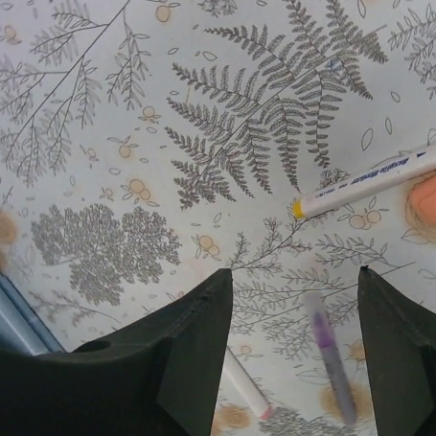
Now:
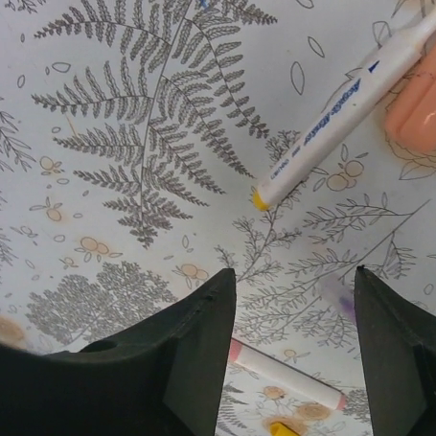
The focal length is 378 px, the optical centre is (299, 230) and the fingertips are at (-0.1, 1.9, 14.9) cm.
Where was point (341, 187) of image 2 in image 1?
[358, 226]
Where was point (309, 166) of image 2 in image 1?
[346, 200]
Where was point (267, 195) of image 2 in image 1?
[307, 208]
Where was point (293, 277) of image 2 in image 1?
[286, 282]
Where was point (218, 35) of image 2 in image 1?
[329, 89]
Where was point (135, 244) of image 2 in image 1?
[175, 203]
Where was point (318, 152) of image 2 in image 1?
[359, 193]
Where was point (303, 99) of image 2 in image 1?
[363, 154]
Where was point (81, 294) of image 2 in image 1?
[98, 225]
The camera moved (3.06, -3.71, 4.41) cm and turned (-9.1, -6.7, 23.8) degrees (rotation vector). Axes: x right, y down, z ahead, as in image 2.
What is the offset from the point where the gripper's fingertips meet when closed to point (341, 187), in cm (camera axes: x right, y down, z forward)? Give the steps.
Same point in image 1: (358, 226)
Lens distortion: small
With the camera's turn undone = (358, 226) rotated by (9.1, 6.7, -23.8) degrees = (385, 132)
Parallax in y = 132 - 187 = -55 px
Pixels from centre = 132 - 230 = -98 px
Depth = (focal length * move down - pixels from centre * move ahead) / parallax = (378 * (-3.71) - (-98) * 4.41) / (-55) = (-1402.38 - (-432.18)) / (-55) = -970.2 / (-55) = 17.6 cm
Right of the camera = (x - centre x) * depth / focal length = (341 - 299) * 17.6 / 378 = 2.0 cm
Down from the camera = (y - centre y) * depth / focal length = (187 - 230) * 17.6 / 378 = -2.0 cm
Offset = (right, down, depth) - fingertips = (2.0, -2.0, 17.6) - (-0.1, 1.9, 14.9) = (2.1, -3.9, 2.7) cm
Between the fingers? no
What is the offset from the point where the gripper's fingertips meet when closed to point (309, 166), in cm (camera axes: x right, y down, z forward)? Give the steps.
Same point in image 1: (346, 200)
Lens distortion: small
With the camera's turn undone = (346, 200) rotated by (9.1, 6.7, -23.8) degrees = (363, 112)
Parallax in x = 363 - 309 = 54 px
Pixels from centre = 363 - 299 = 64 px
Depth = (focal length * move right - pixels from centre * move ahead) / parallax = (378 * 3.06 - 64 * 4.41) / 54 = (1156.68 - 282.24) / 54 = 874.44 / 54 = 16.2 cm
Right of the camera = (x - centre x) * depth / focal length = (309 - 299) * 16.2 / 378 = 0.4 cm
Down from the camera = (y - centre y) * depth / focal length = (166 - 230) * 16.2 / 378 = -2.7 cm
Offset = (right, down, depth) - fingertips = (0.4, -2.7, 16.2) - (-0.1, 1.9, 14.9) = (0.5, -4.6, 1.3) cm
Between the fingers? no
